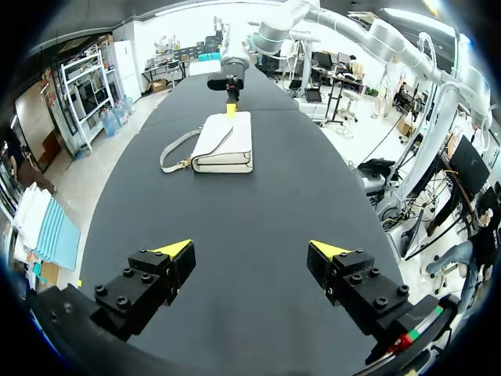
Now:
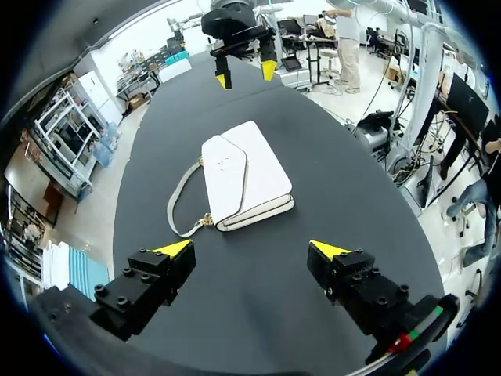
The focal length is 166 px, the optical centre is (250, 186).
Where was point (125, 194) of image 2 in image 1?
[125, 160]
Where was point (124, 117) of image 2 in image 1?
[141, 97]
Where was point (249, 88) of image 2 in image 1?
[267, 103]
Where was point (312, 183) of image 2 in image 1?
[299, 196]
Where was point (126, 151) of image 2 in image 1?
[134, 128]
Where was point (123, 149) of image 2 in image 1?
[132, 126]
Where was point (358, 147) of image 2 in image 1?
[350, 178]
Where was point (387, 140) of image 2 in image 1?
[382, 188]
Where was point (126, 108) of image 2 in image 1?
[147, 89]
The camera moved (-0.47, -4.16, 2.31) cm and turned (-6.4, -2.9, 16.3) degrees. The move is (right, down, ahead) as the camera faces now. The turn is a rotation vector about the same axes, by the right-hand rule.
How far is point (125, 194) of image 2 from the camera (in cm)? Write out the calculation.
Same point in image 1: (125, 160)
Lens distortion: too large to triangulate
Depth: about 41.0 cm
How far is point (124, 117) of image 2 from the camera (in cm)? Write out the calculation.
Same point in image 1: (141, 97)
Lens distortion: too large to triangulate
Depth: about 367.4 cm
